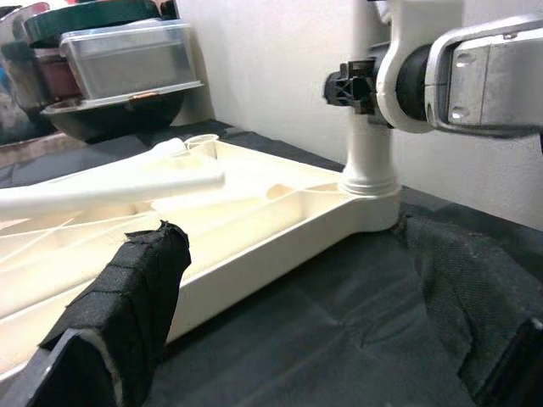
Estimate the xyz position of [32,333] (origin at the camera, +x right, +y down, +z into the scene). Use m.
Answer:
(-0.147, 0.078, 0.210)

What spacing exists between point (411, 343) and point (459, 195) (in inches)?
8.55

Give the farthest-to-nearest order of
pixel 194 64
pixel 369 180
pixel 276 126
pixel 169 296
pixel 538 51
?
pixel 194 64, pixel 276 126, pixel 369 180, pixel 538 51, pixel 169 296

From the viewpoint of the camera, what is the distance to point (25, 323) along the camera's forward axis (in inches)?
8.22

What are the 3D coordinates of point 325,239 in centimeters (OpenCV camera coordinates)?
(4.5, 2.8, 29.6)

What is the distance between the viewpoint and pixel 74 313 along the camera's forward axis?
63mm

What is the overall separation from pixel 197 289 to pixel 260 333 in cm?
5.2

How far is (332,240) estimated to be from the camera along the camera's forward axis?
0.302m

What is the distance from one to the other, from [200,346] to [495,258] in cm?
20.2

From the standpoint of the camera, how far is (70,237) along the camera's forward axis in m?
0.301

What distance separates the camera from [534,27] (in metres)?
0.127

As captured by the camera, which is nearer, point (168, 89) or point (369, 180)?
point (369, 180)

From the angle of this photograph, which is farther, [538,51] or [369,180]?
[369,180]

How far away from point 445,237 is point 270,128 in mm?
619

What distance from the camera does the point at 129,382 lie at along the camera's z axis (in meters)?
0.067

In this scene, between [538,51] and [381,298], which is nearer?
[538,51]

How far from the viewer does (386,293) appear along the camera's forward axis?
254 mm

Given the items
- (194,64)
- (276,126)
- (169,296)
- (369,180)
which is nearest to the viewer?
(169,296)

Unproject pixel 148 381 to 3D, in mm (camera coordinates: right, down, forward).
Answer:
(-27, 38, 74)

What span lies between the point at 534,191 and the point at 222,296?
11.41 inches

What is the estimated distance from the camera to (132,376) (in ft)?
0.222

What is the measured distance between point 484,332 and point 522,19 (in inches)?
5.08

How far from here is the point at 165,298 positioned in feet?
0.275
